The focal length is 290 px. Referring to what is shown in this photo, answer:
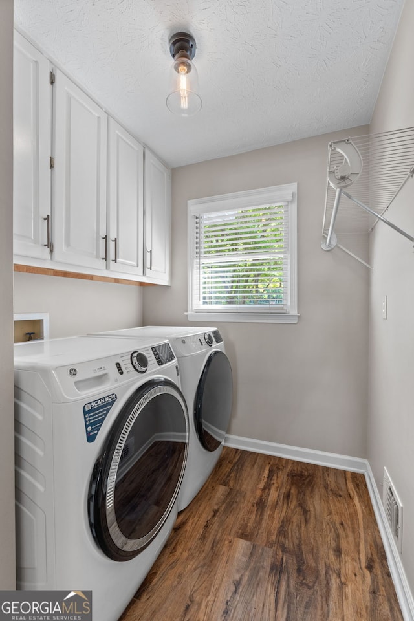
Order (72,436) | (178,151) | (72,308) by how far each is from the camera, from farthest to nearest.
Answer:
1. (178,151)
2. (72,308)
3. (72,436)

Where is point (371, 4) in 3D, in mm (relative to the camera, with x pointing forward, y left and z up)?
(1182, -672, 1250)

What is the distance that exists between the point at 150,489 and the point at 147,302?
180 cm

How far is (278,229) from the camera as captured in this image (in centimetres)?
222

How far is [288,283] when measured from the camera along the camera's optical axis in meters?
2.19

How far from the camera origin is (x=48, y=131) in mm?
1393

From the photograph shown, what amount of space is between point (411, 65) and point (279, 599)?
2156mm

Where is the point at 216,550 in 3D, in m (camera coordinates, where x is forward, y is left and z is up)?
(1.38, -0.04, -1.14)

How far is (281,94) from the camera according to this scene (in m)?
1.69

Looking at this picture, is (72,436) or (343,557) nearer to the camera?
(72,436)

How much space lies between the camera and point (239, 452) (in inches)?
89.6

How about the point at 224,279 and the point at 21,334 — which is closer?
the point at 21,334

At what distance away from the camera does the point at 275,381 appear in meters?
2.23

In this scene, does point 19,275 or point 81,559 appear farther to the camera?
point 19,275

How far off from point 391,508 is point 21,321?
2.04 metres

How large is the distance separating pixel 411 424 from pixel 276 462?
4.23 feet

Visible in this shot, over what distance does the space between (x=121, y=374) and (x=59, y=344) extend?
1.58 feet

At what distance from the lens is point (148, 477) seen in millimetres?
1079

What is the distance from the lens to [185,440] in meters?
1.34

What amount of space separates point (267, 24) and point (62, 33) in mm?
918

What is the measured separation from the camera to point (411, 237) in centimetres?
100

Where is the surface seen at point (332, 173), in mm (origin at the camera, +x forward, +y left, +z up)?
(1033, -447, 490)

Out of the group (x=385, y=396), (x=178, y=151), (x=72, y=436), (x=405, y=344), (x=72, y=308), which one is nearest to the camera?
(x=72, y=436)
